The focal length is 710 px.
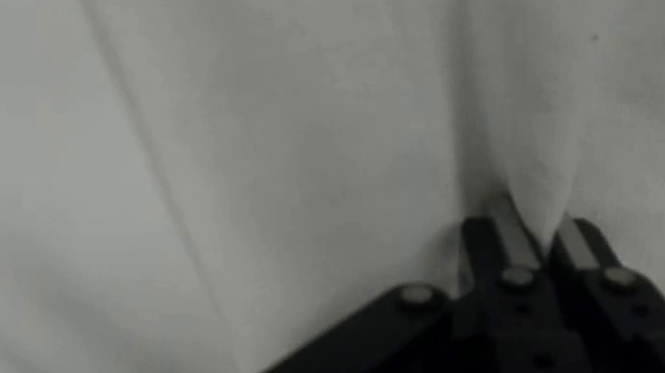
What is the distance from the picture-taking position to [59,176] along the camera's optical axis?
0.168m

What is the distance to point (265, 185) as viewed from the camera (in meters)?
0.170

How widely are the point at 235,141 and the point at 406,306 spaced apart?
0.222 ft

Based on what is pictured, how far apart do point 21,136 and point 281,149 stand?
57 mm

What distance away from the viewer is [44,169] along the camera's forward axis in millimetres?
167

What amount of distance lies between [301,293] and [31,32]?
0.085 metres

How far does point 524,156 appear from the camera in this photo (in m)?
0.161

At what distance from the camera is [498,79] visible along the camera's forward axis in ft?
0.521

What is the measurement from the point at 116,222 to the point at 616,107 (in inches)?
4.74

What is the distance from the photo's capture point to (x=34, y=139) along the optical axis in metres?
0.165

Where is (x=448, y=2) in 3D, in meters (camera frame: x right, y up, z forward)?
(0.026, 0.041, 0.156)

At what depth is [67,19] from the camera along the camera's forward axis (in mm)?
158

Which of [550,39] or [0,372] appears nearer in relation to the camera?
[550,39]

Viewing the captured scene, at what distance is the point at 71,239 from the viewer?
0.173 metres

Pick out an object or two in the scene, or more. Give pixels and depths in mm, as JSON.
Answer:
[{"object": "towel", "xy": [315, 63], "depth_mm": 162}]

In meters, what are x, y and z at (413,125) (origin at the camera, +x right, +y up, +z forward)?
(0.019, 0.014, 0.164)
